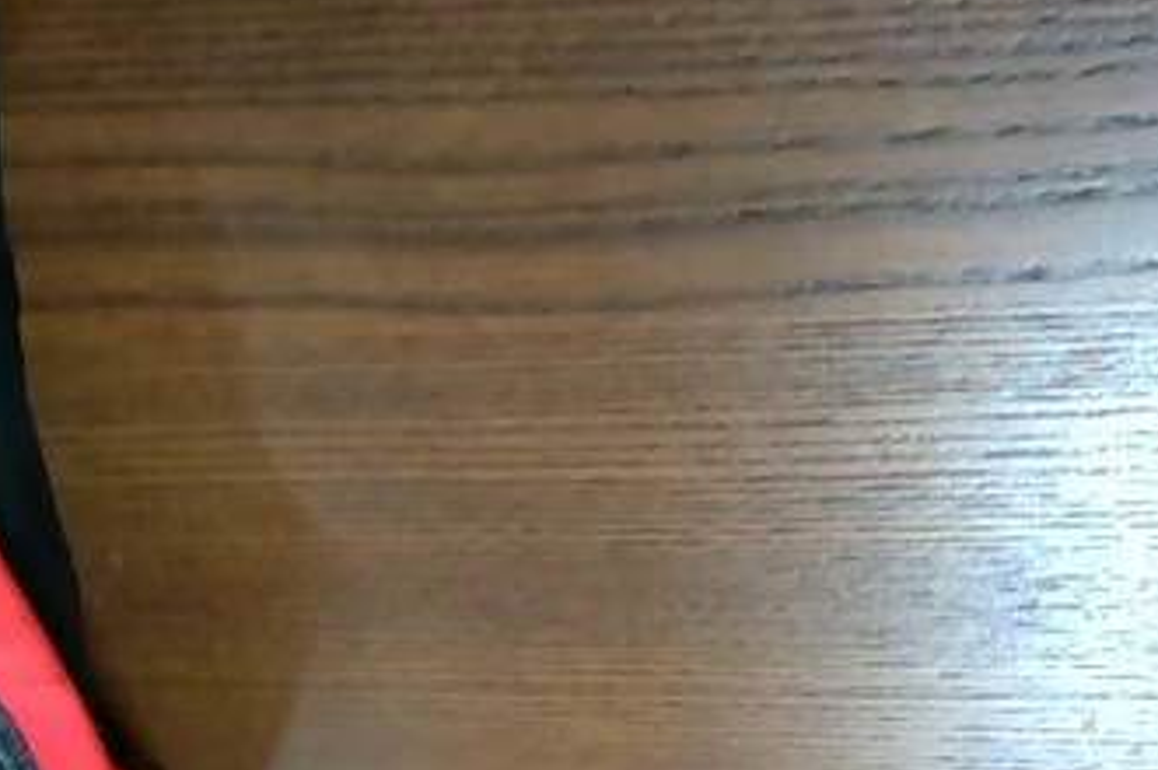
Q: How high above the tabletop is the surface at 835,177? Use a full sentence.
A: Measured up from the tabletop, the surface at 835,177 is at 0.0 cm.
